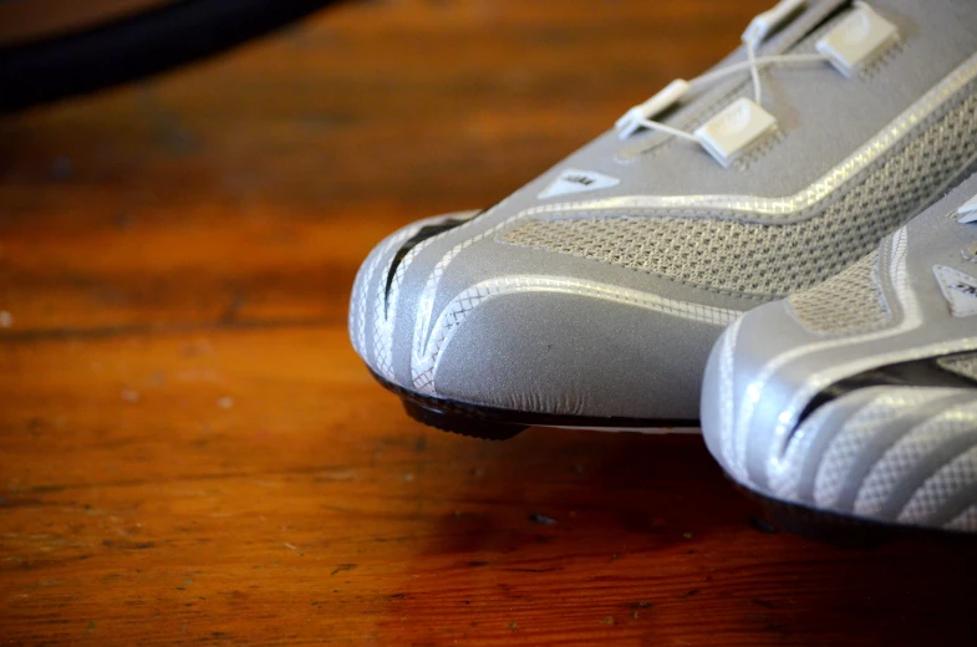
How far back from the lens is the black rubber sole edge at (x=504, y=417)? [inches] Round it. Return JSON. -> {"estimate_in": 16}
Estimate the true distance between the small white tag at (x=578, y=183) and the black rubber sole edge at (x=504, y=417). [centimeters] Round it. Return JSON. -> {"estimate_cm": 7}
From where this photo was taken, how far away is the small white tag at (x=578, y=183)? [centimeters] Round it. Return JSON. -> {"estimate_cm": 42}
